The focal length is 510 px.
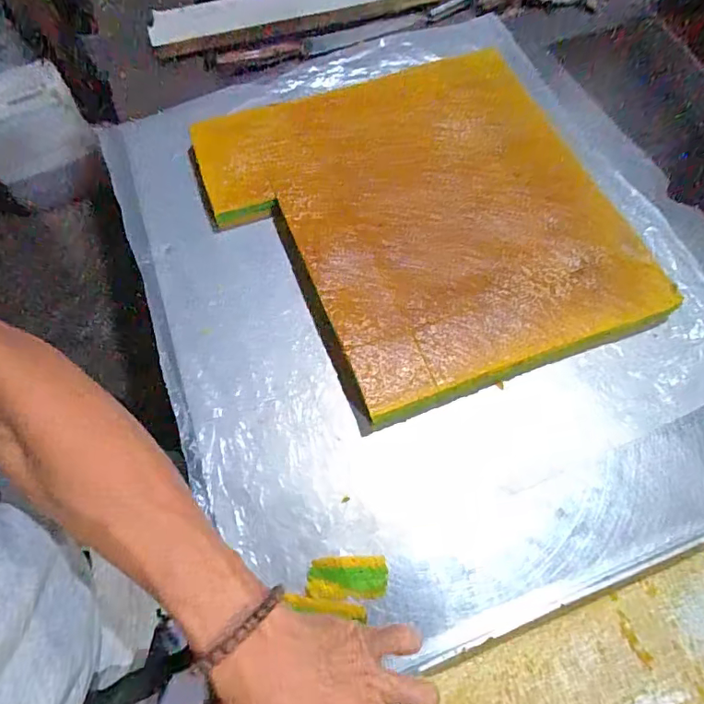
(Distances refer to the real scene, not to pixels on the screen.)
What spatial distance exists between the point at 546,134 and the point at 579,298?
0.262 m

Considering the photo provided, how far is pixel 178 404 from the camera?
0.523 metres

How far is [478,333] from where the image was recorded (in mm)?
526

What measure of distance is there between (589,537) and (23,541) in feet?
1.495

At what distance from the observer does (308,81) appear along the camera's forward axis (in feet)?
2.365

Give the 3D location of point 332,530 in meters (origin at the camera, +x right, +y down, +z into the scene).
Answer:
(-0.018, 0.166, 0.478)

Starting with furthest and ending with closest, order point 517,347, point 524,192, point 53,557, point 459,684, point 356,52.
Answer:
point 356,52 → point 524,192 → point 517,347 → point 459,684 → point 53,557

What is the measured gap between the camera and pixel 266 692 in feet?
0.945

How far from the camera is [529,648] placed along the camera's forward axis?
440 mm

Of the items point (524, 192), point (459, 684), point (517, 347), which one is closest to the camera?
point (459, 684)

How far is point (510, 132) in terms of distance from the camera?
0.657 m

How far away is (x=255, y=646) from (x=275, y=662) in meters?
0.016

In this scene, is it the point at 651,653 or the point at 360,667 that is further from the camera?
the point at 651,653

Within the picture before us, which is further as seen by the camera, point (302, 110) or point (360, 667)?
point (302, 110)

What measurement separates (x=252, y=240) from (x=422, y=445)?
1.020ft

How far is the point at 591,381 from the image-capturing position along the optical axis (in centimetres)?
55.0

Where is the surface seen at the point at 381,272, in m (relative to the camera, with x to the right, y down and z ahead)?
(0.032, -0.087, 0.557)

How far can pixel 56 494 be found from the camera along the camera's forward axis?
287 millimetres

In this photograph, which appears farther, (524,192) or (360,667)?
(524,192)

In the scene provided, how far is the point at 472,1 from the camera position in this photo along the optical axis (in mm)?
832

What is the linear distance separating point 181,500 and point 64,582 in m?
0.101

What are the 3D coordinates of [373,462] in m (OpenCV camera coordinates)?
(0.021, 0.108, 0.503)

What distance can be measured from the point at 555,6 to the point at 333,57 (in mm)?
418
